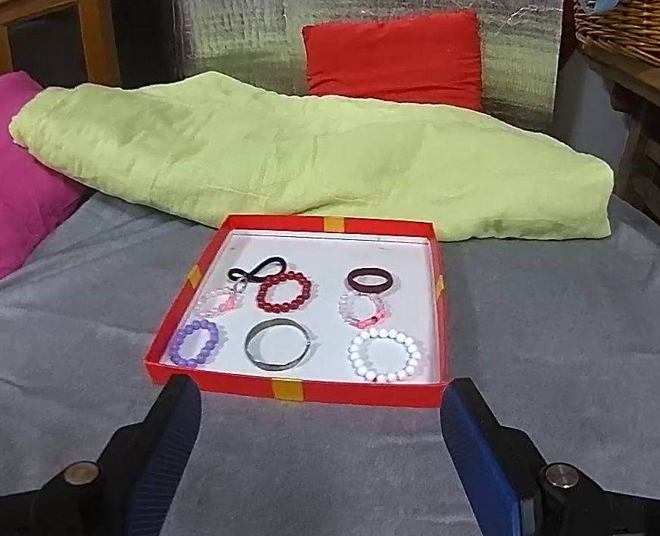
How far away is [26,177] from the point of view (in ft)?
2.00

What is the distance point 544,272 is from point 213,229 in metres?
0.44

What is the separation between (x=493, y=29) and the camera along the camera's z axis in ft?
3.10

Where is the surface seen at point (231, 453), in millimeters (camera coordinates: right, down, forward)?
(-77, 147, 342)

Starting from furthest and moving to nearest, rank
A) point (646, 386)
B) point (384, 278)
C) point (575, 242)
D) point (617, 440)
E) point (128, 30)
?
point (128, 30) → point (575, 242) → point (384, 278) → point (646, 386) → point (617, 440)

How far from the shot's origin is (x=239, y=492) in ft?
1.03

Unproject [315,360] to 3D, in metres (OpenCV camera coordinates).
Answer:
(-0.013, 0.085, 0.422)

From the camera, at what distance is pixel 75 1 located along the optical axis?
84.4cm

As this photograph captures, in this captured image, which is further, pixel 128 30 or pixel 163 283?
pixel 128 30

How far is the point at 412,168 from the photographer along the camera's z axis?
63.2cm

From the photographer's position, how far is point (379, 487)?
0.31 m

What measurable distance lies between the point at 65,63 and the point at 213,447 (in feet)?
3.51

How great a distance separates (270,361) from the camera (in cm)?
42.2

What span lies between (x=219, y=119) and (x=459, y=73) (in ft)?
1.80

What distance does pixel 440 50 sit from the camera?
0.94 metres

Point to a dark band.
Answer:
(370,281)

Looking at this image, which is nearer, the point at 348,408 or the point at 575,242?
the point at 348,408

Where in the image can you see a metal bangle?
[279,344]

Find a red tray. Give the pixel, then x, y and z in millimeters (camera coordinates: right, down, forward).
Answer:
(309, 394), at (-16, 106, 379)

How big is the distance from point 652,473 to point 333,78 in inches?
38.82
